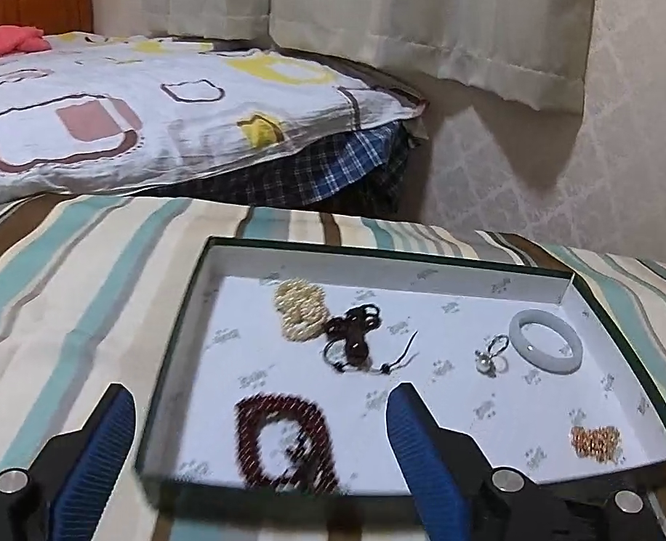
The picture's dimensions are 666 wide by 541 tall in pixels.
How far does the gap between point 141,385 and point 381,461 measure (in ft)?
0.477

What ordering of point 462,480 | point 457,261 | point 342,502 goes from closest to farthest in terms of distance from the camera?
point 462,480 < point 342,502 < point 457,261

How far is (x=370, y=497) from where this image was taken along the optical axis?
0.173 meters

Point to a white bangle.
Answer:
(547, 345)

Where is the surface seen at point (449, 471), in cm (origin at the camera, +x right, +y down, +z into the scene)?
(2.4, 3.9, 8.1)

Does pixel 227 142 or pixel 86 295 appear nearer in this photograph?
pixel 86 295

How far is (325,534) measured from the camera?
186mm

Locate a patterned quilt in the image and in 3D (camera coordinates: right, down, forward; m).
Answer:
(30, 131), at (-0.438, -0.213, 0.529)

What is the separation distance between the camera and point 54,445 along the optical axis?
7.3 cm

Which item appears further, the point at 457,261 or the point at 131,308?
the point at 457,261

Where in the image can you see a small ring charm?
(490,359)

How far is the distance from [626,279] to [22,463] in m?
0.611

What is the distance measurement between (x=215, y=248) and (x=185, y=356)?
0.104m

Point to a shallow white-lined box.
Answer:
[617,465]

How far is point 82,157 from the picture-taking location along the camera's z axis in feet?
1.751

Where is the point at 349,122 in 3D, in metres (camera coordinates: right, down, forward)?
(0.039, -0.297, 0.870)

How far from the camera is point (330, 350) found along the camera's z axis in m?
0.297

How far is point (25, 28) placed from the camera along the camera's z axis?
4.914ft

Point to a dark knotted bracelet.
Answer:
(352, 338)

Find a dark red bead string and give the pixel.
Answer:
(283, 443)

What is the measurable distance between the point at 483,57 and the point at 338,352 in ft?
2.613

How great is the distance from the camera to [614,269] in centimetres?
51.5

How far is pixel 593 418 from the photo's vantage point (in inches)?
10.66
